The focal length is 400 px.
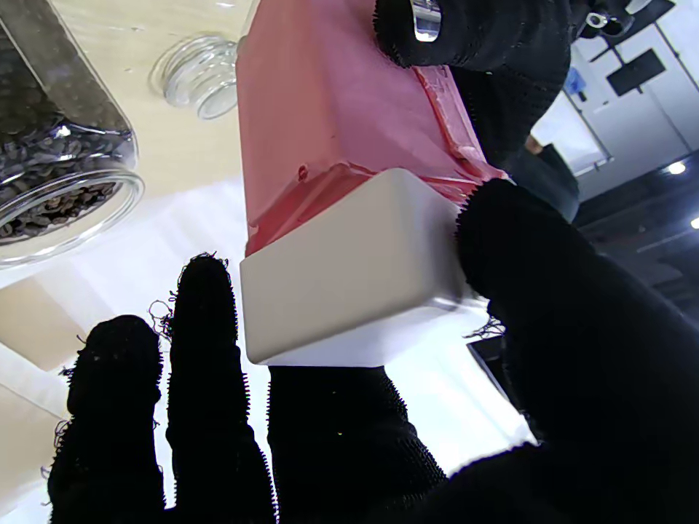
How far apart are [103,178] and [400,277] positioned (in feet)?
0.587

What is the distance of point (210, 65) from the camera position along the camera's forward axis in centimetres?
37.5

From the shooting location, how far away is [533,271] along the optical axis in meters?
0.072

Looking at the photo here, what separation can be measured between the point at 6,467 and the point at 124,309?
22.4 centimetres

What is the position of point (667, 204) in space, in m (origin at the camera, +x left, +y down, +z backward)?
(-2.902, -0.532, -3.898)

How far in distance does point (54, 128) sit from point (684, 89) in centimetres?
453.7

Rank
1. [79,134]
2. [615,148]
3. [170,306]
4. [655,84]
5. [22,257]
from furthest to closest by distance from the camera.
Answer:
[615,148], [655,84], [170,306], [22,257], [79,134]

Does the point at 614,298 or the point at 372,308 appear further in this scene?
the point at 372,308

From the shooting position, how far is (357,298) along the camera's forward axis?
9.3 centimetres

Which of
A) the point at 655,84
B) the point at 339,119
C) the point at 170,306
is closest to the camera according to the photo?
the point at 339,119

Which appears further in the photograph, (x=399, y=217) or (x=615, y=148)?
(x=615, y=148)

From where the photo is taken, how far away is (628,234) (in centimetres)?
416.2

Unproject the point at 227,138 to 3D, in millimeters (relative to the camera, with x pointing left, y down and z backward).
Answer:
(200, -202, -634)

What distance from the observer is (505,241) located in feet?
0.256

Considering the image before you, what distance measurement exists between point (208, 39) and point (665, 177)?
4711mm

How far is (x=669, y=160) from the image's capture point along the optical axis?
385.9 centimetres

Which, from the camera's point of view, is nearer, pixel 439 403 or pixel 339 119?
pixel 339 119

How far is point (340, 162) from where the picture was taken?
116mm

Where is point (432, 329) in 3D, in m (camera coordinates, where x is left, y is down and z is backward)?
(-0.020, 0.017, -0.102)

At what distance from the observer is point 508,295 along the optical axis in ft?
0.244

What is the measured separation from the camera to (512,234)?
3.07 inches

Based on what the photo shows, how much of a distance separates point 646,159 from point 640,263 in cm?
97.4

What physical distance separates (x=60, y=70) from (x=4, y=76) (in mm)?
28
